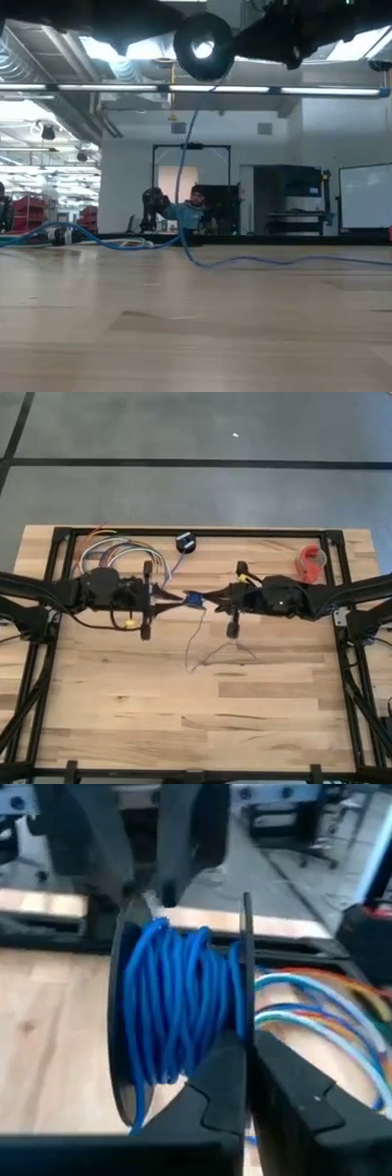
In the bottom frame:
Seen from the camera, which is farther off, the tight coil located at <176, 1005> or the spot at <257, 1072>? the tight coil located at <176, 1005>
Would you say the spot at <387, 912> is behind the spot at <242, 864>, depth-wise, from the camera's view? no
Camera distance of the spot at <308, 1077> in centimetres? 7.6 cm
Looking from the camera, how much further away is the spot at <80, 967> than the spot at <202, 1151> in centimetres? 51.2 cm
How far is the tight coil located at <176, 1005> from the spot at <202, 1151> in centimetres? 7.9 cm
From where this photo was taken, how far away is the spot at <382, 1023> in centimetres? 54.4 cm
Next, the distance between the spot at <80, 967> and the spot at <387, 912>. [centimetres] 197.3 cm
